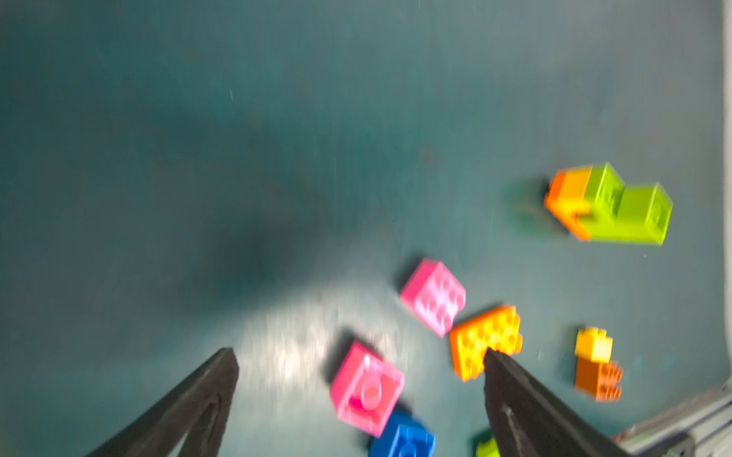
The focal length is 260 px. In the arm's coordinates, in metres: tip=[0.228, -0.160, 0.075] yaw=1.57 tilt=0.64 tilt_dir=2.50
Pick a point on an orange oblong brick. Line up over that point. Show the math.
Orange oblong brick: at (489, 330)
Going straight down, the gripper lands at: (319, 314)
Offset right in the picture ≈ 0.128 m
Offset up in the picture ≈ -0.024 m
Picture right, in the arm's axes = (cos(yaw), sin(yaw)) = (cos(1.57), sin(1.57)) = (0.001, 1.000)
Picture up, in the arm's axes = (-sin(yaw), cos(yaw)) = (-1.000, 0.001)
Move = offset right × picture right + offset up × picture up = 0.128 × (0.001, 1.000) + (-0.024) × (-1.000, 0.001) = (0.024, 0.128) m
Goal = tip + move = (0.228, -0.160) + (0.024, 0.128) = (0.252, -0.032) m
Length of the move = √(0.024² + 0.128²) = 0.130 m
Lined up already (within 0.02 m)? 0.130 ≥ 0.02, so no
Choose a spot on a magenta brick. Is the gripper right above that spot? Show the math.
Magenta brick: at (433, 294)
Going straight down, the gripper lands at: (319, 314)
Offset right in the picture ≈ 0.070 m
Offset up in the picture ≈ 0.009 m
Picture right, in the arm's axes = (cos(yaw), sin(yaw)) = (cos(1.57), sin(1.57)) = (0.001, 1.000)
Picture up, in the arm's axes = (-sin(yaw), cos(yaw)) = (-1.000, 0.001)
Move = offset right × picture right + offset up × picture up = 0.070 × (0.001, 1.000) + 0.009 × (-1.000, 0.001) = (-0.009, 0.070) m
Goal = tip + move = (0.228, -0.160) + (-0.009, 0.070) = (0.219, -0.090) m
Length of the move = √((-0.009)² + 0.070²) = 0.071 m
Lined up (within 0.02 m)? 0.071 ≥ 0.02, so no
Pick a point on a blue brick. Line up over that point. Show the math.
Blue brick: at (405, 440)
Going straight down, the gripper lands at: (319, 314)
Offset right in the picture ≈ 0.050 m
Offset up in the picture ≈ -0.074 m
Picture right, in the arm's axes = (cos(yaw), sin(yaw)) = (cos(1.57), sin(1.57)) = (0.001, 1.000)
Picture up, in the arm's axes = (-sin(yaw), cos(yaw)) = (-1.000, 0.001)
Move = offset right × picture right + offset up × picture up = 0.050 × (0.001, 1.000) + (-0.074) × (-1.000, 0.001) = (0.074, 0.050) m
Goal = tip + move = (0.228, -0.160) + (0.074, 0.050) = (0.302, -0.110) m
Length of the move = √(0.074² + 0.050²) = 0.089 m
Lined up already (within 0.02 m)? 0.089 ≥ 0.02, so no
